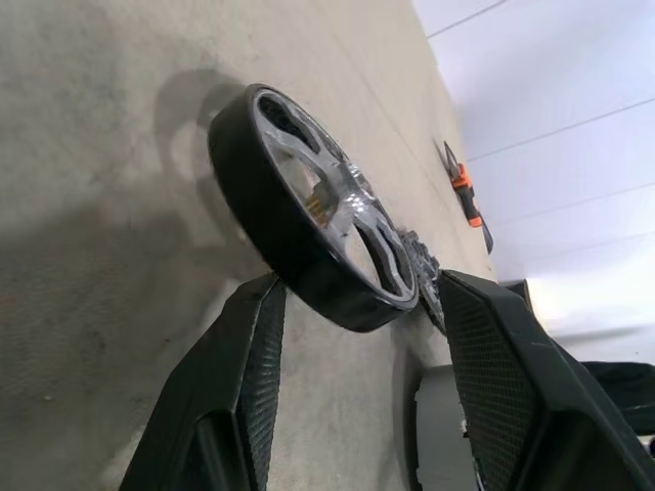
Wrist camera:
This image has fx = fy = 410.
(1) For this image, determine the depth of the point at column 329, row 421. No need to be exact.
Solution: 14 centimetres
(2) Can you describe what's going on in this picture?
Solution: Two black gripper fingers with textured inner faces reach in from the bottom, close to a black-rimmed wheel with shiny grey spokes. The wheel is over a stained beige-grey surface, with a dark, bumpy object just behind it. Farther back there is an orange and black hand tool near a white panelled wall, and a grey object sits by the right finger.
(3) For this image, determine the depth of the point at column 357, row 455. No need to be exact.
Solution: 15 centimetres
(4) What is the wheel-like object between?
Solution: The tips of the two black gripper fingers
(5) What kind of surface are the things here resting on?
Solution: They are on a plain, beige-grey surface with some faint stains and marks.
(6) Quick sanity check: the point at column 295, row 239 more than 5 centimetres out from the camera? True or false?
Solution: true
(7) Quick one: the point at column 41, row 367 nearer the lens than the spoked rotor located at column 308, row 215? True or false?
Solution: true
